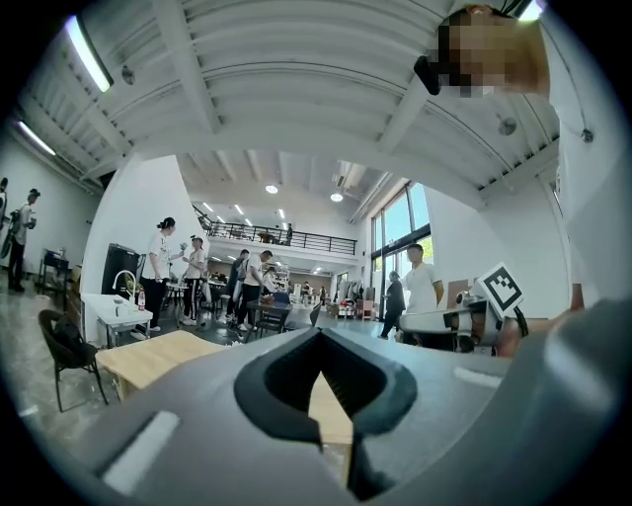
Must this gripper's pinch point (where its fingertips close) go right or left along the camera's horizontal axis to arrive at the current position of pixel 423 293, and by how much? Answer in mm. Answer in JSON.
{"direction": "right", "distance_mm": 1040}

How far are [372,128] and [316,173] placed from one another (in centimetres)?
533.1

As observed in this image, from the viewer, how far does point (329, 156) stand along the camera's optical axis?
1390 millimetres

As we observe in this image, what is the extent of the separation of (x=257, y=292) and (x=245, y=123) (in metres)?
2.545

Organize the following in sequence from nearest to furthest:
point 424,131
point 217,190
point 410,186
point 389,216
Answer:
point 424,131
point 410,186
point 389,216
point 217,190

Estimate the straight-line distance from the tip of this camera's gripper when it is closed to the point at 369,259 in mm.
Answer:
6210

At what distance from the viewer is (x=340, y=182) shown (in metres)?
4.787

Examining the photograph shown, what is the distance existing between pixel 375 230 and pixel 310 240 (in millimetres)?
2934

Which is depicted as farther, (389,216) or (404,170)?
(389,216)

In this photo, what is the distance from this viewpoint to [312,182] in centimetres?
660.5

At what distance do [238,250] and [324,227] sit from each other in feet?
14.011

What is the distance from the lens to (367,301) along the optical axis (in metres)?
4.958

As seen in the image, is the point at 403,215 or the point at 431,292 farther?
the point at 403,215

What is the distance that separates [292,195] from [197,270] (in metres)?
6.034

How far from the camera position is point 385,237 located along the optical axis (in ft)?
17.239

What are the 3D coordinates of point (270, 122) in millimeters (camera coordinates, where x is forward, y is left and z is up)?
(1229, 498, 1406)

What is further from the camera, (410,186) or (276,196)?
(276,196)

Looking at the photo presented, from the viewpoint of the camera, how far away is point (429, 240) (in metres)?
3.203

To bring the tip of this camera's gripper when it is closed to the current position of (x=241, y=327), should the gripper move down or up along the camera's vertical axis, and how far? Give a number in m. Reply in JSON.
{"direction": "down", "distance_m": 1.279}

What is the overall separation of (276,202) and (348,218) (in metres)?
3.661

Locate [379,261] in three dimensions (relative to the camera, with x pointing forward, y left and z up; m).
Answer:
(5.449, -2.377, -0.243)

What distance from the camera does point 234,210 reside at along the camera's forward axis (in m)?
7.535

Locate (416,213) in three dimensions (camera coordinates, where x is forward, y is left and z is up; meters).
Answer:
(3.679, -2.777, 1.157)

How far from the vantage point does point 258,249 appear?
649.3cm

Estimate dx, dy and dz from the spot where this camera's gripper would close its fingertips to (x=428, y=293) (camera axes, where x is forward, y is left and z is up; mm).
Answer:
(1141, -1080, -321)

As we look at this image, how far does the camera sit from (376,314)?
16.238ft

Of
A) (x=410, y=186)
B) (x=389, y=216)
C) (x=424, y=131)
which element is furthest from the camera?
(x=389, y=216)
